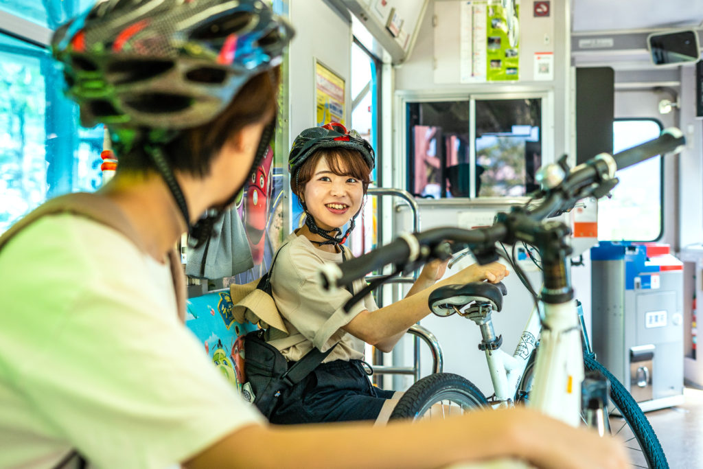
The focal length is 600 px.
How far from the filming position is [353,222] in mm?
2156

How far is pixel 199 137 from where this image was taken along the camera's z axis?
76 centimetres

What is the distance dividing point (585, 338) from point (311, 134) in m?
1.25

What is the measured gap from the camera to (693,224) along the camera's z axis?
5926 mm

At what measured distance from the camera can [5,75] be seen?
1.19m

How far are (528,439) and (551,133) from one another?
3.90 metres

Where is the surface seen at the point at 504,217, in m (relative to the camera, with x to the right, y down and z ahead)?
(0.23, -0.03, 0.88)

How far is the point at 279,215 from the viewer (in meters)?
2.40

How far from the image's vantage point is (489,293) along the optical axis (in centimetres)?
155

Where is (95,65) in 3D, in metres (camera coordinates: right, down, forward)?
(-0.31, -0.20, 0.72)

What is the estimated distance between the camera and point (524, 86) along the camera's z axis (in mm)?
4184

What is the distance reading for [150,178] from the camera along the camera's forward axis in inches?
30.0

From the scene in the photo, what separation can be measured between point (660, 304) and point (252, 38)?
4.82 metres

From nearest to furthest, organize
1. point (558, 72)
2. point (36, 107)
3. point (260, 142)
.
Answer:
point (260, 142) → point (36, 107) → point (558, 72)

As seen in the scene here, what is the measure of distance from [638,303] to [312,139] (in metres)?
3.70

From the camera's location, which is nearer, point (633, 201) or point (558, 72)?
point (558, 72)

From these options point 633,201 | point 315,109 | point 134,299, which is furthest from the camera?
point 633,201

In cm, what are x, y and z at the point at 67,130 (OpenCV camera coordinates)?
(-63, -23, 133)

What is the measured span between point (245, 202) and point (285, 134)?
16.9 inches

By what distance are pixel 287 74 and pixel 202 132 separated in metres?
1.68

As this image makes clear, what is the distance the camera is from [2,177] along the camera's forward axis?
118cm

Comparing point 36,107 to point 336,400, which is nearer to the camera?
point 36,107

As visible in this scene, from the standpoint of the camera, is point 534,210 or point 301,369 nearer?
point 534,210
